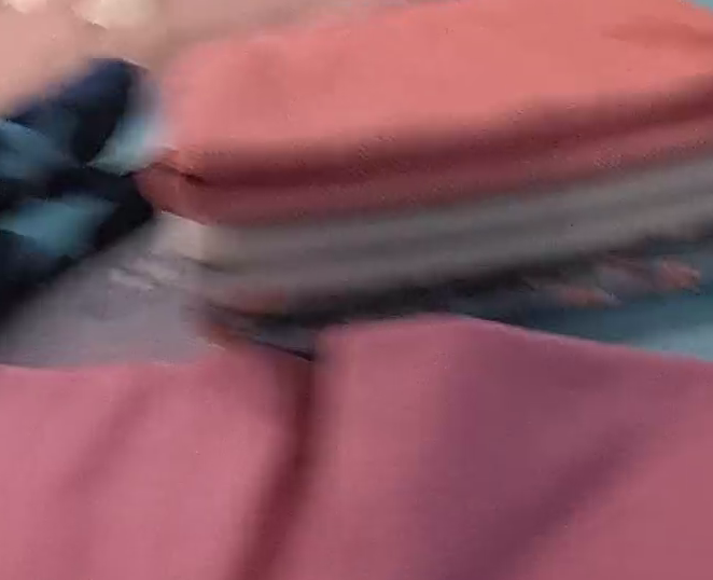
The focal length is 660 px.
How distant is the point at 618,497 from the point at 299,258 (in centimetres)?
10.1

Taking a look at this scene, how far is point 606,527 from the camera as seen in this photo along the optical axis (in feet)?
0.466

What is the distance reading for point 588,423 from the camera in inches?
6.17

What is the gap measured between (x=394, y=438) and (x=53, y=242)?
216 millimetres

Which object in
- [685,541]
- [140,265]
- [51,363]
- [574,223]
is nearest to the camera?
[685,541]

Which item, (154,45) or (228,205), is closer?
(228,205)

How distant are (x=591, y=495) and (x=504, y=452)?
25 mm

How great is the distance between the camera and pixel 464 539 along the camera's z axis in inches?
5.51

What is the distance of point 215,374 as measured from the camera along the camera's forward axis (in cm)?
19.4

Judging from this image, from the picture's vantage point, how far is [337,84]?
19.6cm

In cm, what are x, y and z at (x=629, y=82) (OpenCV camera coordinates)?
(8.3, -6.4, 18.0)

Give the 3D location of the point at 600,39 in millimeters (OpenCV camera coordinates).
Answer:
(83, -85, 199)

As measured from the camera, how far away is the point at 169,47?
0.567 metres

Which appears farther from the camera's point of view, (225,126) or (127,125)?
(127,125)

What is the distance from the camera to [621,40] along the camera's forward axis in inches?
7.71

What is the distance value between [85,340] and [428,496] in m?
0.163

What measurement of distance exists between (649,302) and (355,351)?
102 millimetres

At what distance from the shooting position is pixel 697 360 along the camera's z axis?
0.172 m

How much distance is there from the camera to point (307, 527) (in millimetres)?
151

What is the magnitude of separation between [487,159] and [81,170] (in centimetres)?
23.4

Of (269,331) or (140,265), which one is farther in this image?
(140,265)

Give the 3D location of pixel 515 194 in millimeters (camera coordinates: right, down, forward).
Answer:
(44, -27, 178)

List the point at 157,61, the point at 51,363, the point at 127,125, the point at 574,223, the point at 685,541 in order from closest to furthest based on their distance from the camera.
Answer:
1. the point at 685,541
2. the point at 574,223
3. the point at 51,363
4. the point at 127,125
5. the point at 157,61
